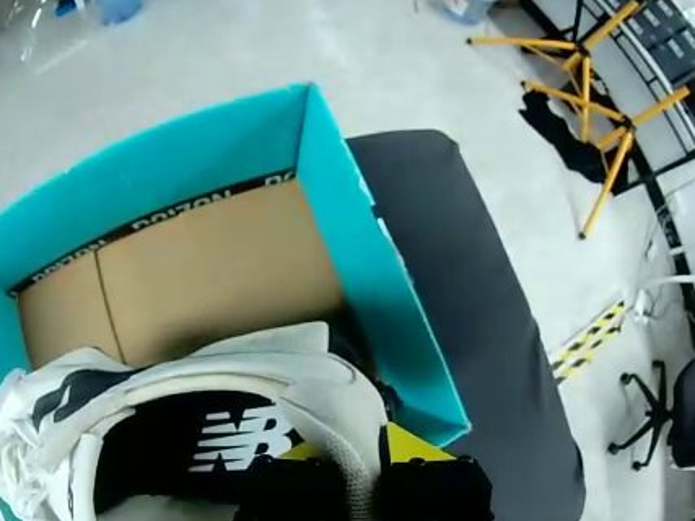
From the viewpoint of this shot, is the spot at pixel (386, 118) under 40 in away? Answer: no
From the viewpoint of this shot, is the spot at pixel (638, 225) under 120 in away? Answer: yes
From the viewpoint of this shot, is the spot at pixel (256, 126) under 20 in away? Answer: yes
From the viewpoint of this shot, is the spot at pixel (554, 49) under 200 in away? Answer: yes
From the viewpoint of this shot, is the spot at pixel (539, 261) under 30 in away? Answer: no
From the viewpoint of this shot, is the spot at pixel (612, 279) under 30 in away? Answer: no
